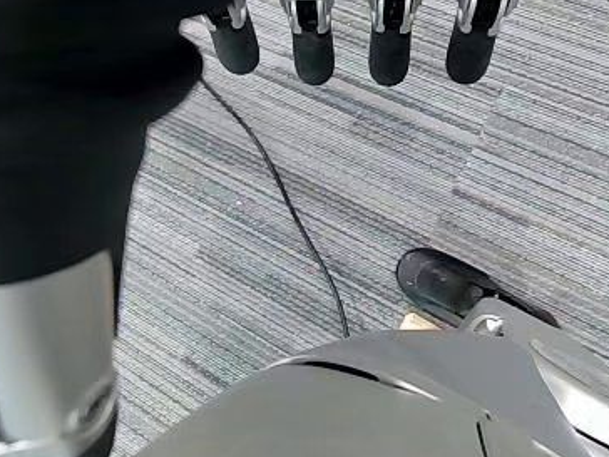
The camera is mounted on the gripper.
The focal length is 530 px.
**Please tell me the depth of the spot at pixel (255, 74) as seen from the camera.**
around 63.8 cm

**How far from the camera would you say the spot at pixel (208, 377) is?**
around 62.8 cm

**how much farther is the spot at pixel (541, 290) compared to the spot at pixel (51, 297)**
around 44.9 cm

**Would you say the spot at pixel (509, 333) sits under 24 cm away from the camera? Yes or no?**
no

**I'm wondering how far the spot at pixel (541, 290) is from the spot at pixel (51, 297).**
around 52.9 cm

